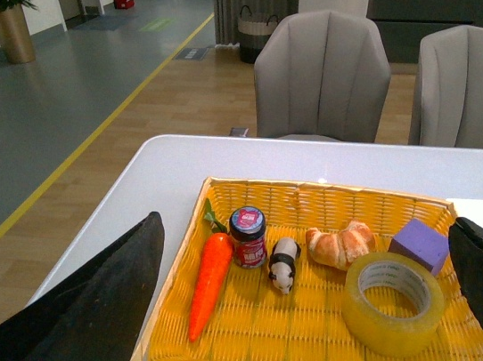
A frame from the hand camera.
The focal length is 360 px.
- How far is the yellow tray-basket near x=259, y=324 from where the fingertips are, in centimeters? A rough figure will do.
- 37 centimeters
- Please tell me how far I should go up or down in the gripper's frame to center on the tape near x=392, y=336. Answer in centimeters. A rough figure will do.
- Down: 29 centimeters
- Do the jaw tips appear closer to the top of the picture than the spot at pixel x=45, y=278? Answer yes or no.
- Yes
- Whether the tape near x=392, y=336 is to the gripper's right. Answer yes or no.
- Yes
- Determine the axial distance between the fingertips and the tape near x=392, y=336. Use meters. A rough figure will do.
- 0.15 meters
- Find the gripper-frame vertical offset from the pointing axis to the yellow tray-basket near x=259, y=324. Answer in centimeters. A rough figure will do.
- Down: 32 centimeters
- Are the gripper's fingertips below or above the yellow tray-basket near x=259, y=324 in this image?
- Above
